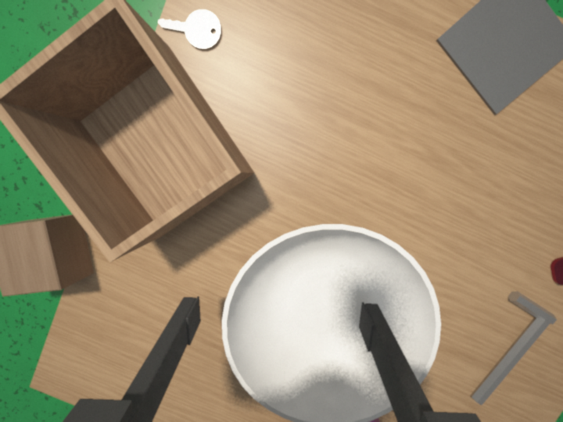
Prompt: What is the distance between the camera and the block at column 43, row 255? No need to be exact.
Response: about 18 centimeters

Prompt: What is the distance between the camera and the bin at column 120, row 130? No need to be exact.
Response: about 20 centimeters

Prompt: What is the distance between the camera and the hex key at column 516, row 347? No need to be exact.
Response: about 21 centimeters

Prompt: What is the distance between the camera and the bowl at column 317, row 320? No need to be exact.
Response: about 22 centimeters

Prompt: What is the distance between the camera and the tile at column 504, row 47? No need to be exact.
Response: about 19 centimeters

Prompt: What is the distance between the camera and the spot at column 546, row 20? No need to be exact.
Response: about 19 centimeters

